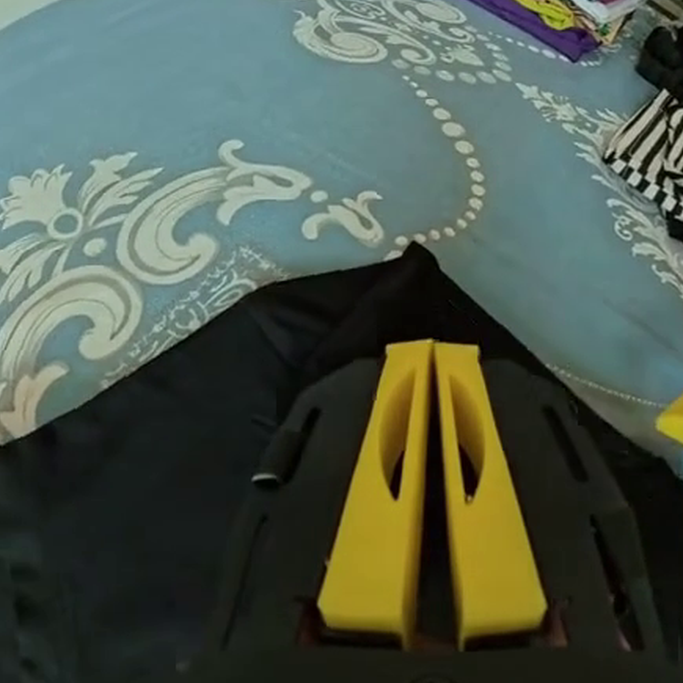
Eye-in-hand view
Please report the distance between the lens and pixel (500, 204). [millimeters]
278
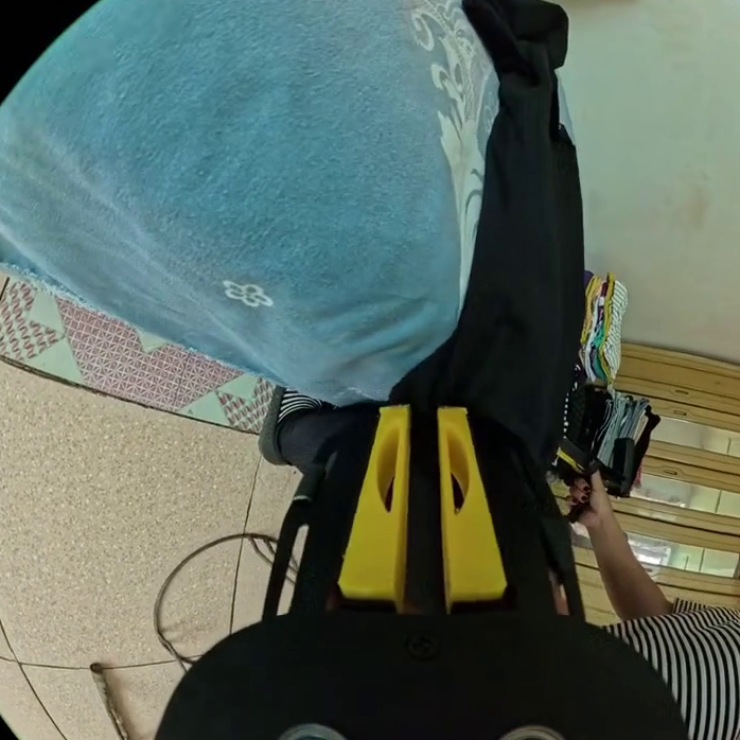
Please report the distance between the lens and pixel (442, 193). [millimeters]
107
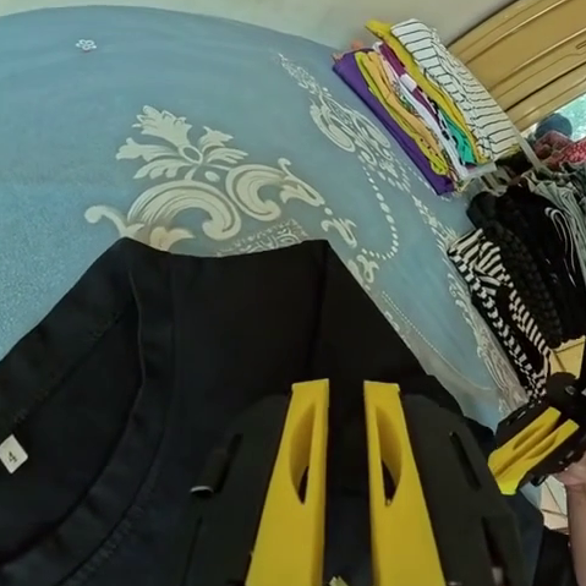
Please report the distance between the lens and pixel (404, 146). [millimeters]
669
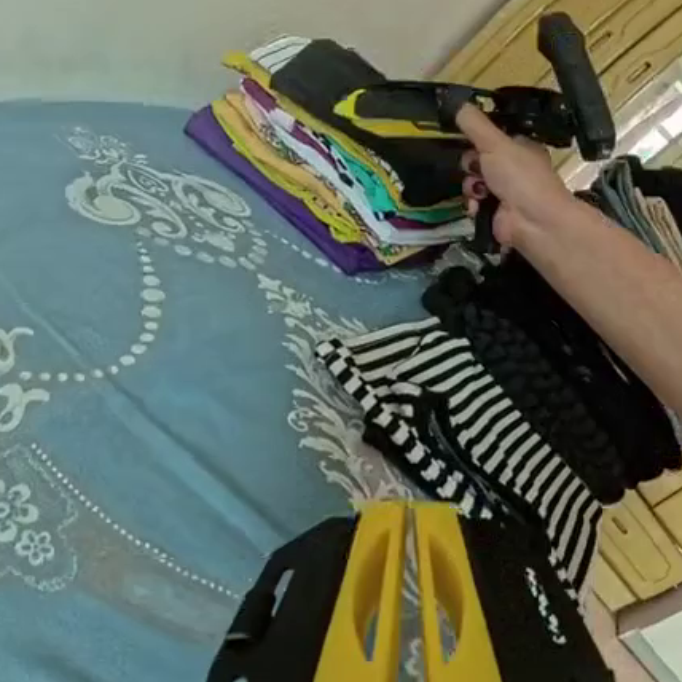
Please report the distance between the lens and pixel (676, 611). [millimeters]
923
